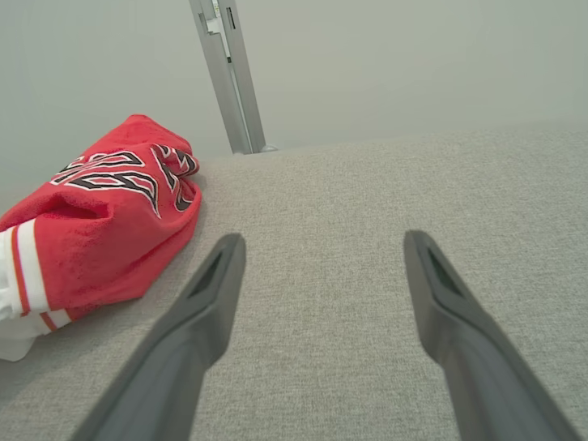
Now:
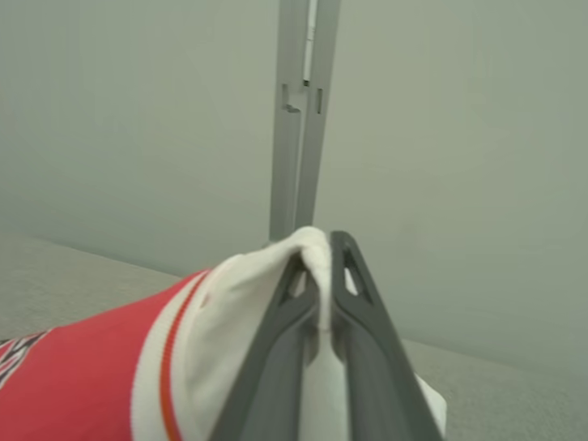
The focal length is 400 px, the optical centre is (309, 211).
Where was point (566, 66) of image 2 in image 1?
out of view
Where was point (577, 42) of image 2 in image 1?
out of view
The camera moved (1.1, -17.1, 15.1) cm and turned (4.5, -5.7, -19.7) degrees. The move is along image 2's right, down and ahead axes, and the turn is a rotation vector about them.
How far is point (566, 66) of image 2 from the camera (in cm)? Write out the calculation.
In image 1: out of view, so can't triangulate
Depth by eye ~ 46.2 cm
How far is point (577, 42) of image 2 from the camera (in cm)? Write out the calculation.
In image 1: out of view, so can't triangulate
Depth by eye ~ 44.8 cm
